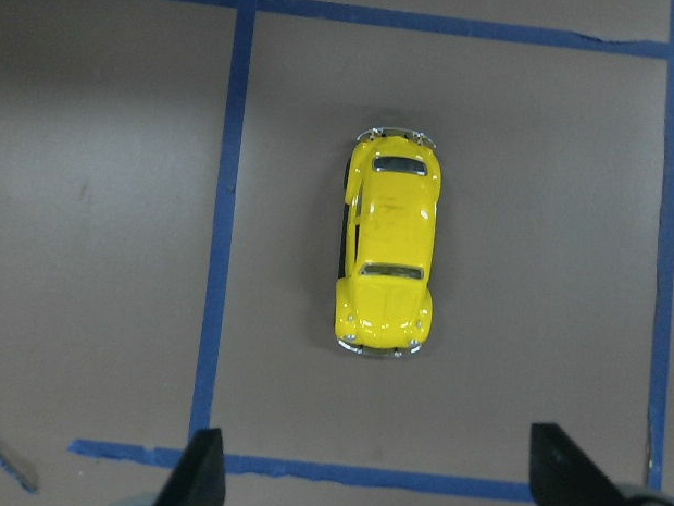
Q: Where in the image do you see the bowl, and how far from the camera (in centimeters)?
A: not found
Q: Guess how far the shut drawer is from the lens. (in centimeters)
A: no shut drawer in this image
